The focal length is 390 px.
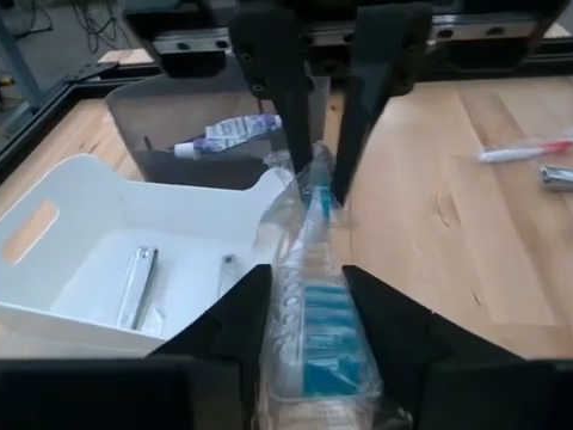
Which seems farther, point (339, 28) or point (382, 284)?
point (339, 28)

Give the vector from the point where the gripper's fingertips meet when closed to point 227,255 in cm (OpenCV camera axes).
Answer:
(-5.4, 1.2, 19.9)

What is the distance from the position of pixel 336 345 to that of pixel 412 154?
352 mm

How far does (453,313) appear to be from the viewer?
0.268 meters

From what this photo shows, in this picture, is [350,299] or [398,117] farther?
[398,117]

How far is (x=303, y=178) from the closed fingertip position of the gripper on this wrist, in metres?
0.054

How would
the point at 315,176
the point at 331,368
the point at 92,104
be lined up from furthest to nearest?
the point at 92,104 → the point at 315,176 → the point at 331,368

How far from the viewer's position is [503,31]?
171mm

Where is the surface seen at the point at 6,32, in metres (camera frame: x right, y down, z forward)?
(-1.674, -1.088, 2.238)

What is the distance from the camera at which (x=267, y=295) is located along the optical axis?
0.091 metres

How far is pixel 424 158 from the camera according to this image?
0.393 meters

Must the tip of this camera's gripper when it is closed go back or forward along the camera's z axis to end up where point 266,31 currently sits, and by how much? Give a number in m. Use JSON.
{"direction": "forward", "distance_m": 0.046}

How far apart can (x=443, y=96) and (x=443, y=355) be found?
47.8cm

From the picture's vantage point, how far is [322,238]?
11.6 cm

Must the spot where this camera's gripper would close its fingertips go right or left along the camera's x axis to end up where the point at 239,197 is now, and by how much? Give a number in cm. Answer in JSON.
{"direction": "left", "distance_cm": 4.2}

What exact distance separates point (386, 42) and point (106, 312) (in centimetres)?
25.6

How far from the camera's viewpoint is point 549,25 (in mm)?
163

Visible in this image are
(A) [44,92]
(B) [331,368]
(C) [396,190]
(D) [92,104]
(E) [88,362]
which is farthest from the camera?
(A) [44,92]

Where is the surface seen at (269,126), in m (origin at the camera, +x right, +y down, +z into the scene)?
(-0.019, -0.096, 0.419)

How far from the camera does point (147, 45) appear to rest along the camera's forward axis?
7.29 inches

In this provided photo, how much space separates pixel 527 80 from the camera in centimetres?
48.7

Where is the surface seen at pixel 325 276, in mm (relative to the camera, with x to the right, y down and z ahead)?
(10, 15, 98)

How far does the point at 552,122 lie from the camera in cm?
42.1

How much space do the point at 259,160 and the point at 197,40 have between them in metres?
0.188

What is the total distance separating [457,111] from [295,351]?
443mm

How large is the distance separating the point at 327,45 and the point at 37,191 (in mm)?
233

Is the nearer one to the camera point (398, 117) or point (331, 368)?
point (331, 368)
